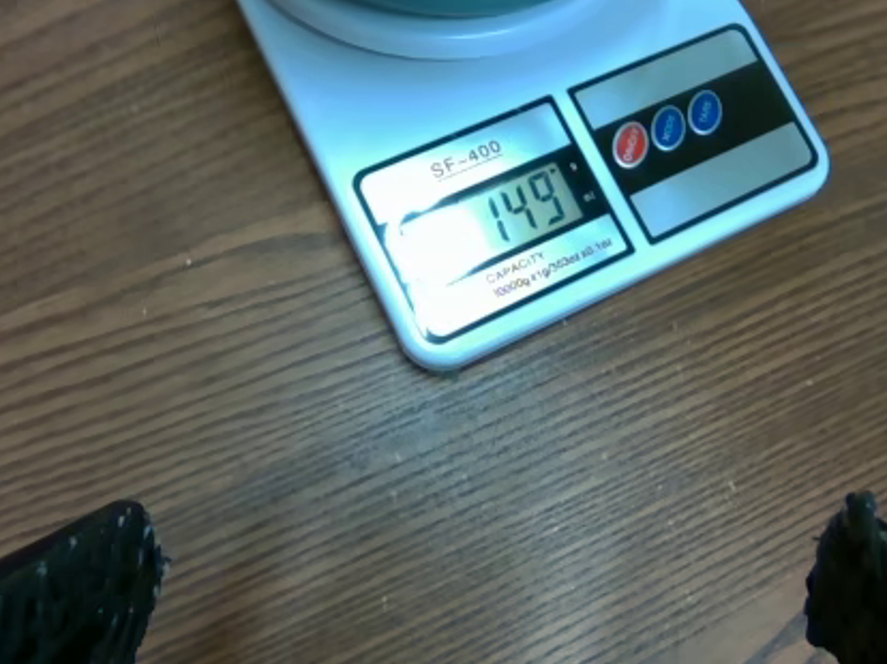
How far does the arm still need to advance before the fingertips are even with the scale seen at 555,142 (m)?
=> 0.142
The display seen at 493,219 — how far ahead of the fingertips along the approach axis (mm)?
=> 124
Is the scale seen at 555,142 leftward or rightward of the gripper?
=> right
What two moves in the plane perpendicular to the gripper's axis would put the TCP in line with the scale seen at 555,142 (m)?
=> right by 0.018, then up by 0.021
